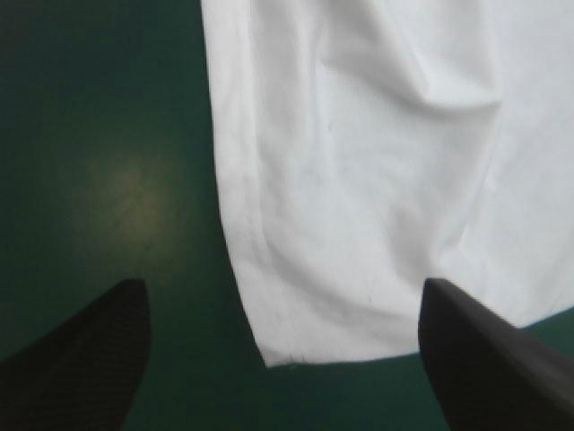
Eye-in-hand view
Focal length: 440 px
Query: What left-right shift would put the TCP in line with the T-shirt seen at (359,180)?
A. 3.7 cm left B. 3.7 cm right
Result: B.
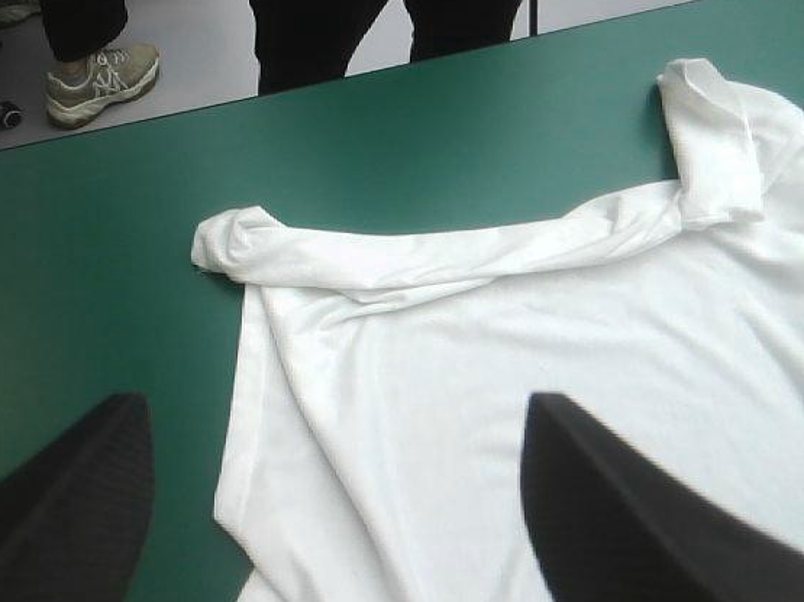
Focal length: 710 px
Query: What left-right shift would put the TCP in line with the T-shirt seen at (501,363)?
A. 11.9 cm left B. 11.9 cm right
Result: B.
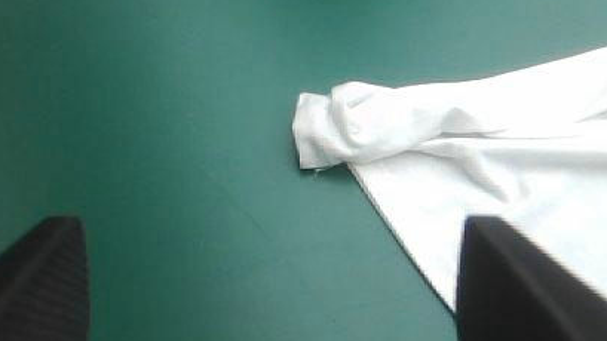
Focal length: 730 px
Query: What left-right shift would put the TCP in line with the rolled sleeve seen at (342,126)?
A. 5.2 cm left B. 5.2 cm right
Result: B.
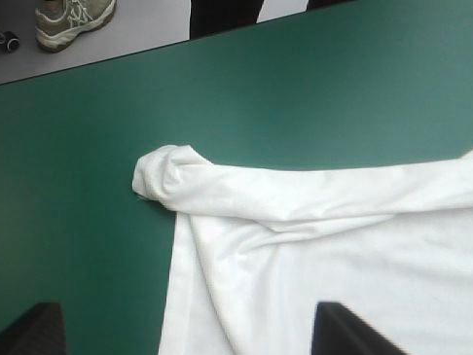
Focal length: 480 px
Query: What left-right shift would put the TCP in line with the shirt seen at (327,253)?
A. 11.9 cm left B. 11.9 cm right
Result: B.
